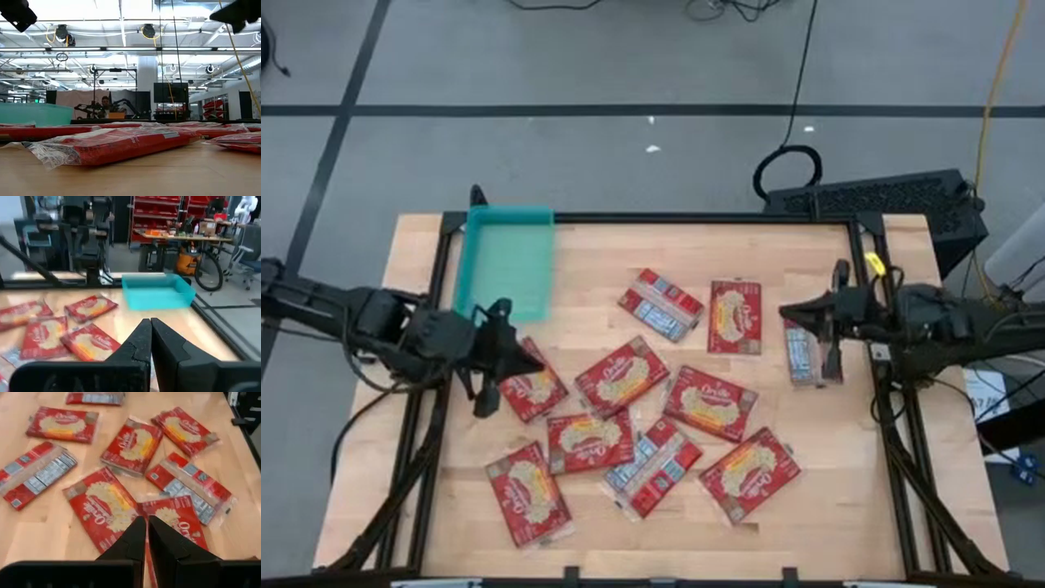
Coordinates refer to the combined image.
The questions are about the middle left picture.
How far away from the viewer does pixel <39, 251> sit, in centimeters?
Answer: I'd say 219.6 centimeters.
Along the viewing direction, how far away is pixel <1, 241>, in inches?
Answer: About 21.0 inches from the camera.
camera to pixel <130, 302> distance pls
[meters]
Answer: 0.548 meters from the camera.
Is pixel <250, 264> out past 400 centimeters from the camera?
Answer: No.
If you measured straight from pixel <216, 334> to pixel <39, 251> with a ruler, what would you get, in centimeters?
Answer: Approximately 229.6 centimeters.
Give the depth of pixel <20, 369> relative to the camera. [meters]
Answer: That's 0.035 meters.
